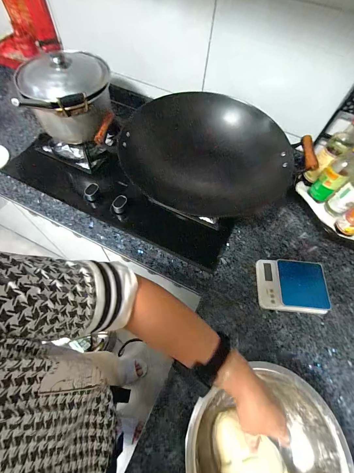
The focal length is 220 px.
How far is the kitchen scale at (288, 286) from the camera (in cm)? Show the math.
Endpoints: (256, 283), (327, 289)
Physical span ≈ 19.3 cm
Span in pixels = √((327 − 256)² + (289 − 283)²) = 71 px
Depth = focal length × physical span ÷ span in pixels = 220 × 19.3 ÷ 71 = 59.8 cm
